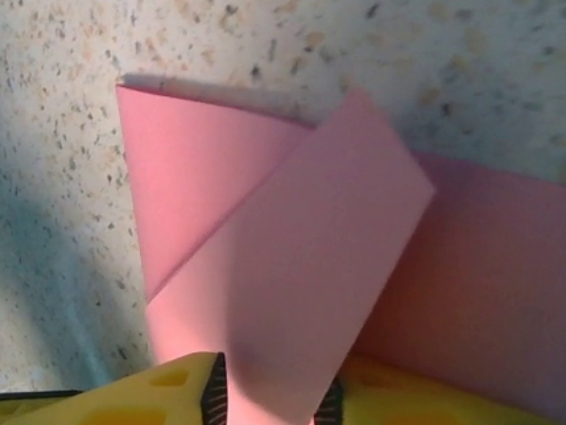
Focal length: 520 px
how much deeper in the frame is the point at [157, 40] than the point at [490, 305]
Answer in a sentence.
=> The point at [157, 40] is 0.027 m farther back.
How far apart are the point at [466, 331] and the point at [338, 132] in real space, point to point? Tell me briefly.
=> Looks like 0.033 m.
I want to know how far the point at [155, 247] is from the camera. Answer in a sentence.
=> The depth is 0.120 m.
